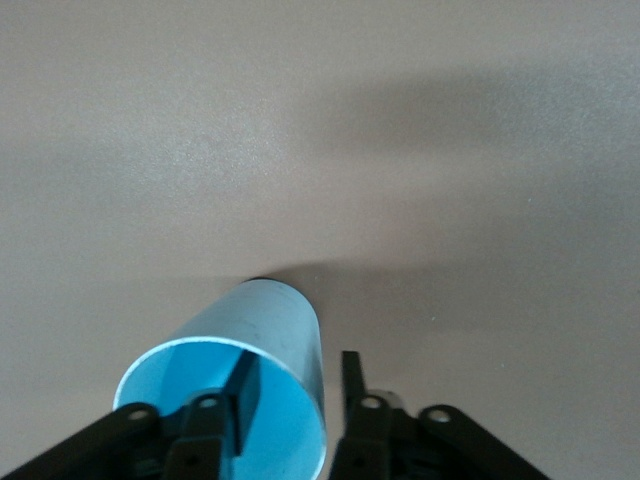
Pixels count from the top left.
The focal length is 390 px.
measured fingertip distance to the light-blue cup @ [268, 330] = 4 cm
